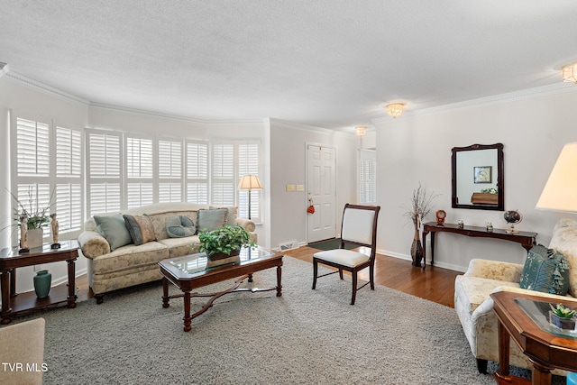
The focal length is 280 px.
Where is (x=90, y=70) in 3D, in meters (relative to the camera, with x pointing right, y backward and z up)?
(-2.02, -2.82, 1.24)

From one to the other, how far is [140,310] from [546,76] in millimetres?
4950

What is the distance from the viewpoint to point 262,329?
2439mm

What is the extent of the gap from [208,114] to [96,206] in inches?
87.2

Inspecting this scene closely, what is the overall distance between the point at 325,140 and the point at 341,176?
988 millimetres

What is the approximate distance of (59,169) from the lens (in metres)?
3.55

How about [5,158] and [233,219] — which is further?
[233,219]

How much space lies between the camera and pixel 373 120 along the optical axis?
16.4 feet

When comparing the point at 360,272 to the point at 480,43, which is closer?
the point at 480,43

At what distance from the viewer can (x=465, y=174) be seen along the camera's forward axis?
3988 millimetres

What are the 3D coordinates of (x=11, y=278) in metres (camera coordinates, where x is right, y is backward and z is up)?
(-2.86, -2.86, -0.88)

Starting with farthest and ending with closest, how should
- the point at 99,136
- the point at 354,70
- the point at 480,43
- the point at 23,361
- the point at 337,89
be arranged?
the point at 99,136 → the point at 337,89 → the point at 354,70 → the point at 480,43 → the point at 23,361

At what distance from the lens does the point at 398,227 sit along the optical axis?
476 centimetres

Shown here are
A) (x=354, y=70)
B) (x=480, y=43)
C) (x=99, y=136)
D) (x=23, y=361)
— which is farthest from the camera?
(x=99, y=136)

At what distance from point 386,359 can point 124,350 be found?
1991 millimetres

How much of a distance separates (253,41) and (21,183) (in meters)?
3.06

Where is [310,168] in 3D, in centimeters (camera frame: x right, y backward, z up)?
(46, -579, 51)

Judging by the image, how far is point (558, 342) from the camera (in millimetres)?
1229

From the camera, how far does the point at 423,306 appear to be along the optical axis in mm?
2891

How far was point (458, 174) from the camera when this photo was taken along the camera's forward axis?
4.06 meters

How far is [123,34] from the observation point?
2.12 metres

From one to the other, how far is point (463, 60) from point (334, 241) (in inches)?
165
